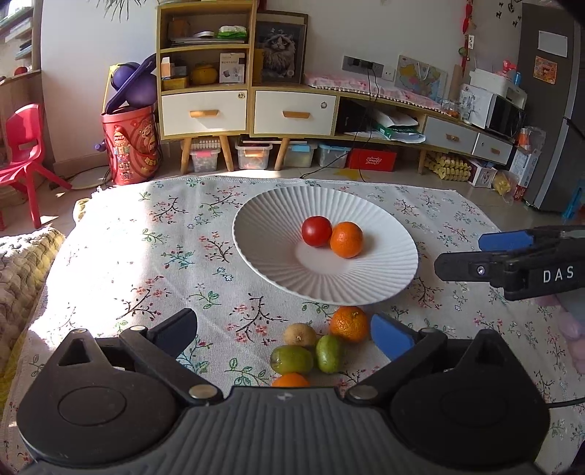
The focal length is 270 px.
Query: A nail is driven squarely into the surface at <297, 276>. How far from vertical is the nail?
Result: ~28°.
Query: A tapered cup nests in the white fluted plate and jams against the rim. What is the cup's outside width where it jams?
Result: ~19.6 cm.
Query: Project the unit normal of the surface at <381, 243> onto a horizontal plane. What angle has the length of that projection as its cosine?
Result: ~63°.
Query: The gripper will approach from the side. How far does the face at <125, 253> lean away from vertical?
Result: ~90°.
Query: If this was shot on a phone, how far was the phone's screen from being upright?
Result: ~37°.
